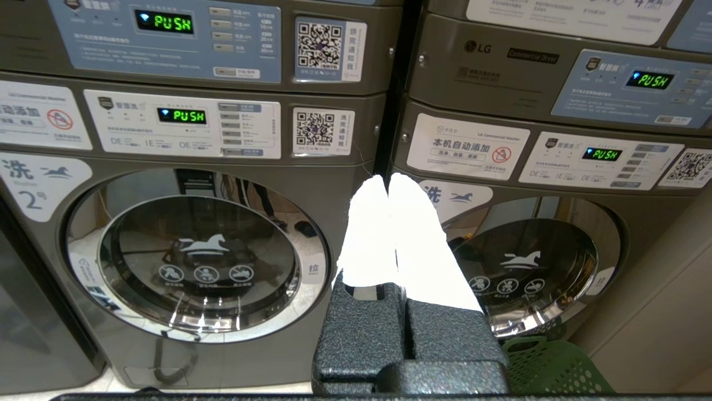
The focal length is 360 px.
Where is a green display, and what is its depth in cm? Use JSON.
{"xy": [152, 20], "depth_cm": 46.5}
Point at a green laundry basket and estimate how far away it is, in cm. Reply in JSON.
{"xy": [552, 369], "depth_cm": 112.3}
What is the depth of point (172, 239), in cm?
73.4
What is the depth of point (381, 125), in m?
0.69
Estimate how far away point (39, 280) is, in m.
0.82
